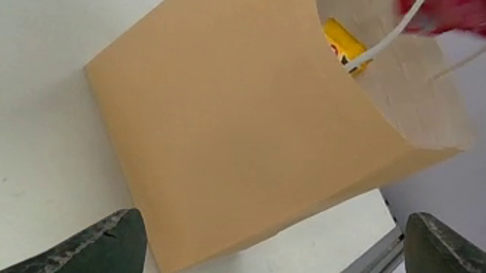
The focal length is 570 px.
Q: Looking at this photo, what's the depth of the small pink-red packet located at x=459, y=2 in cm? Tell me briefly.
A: 34.1 cm from the camera.
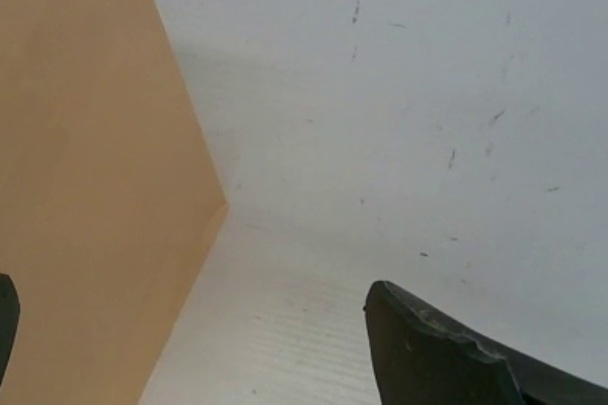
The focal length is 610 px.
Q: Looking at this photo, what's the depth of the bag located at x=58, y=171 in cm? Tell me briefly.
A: 20.0 cm from the camera.
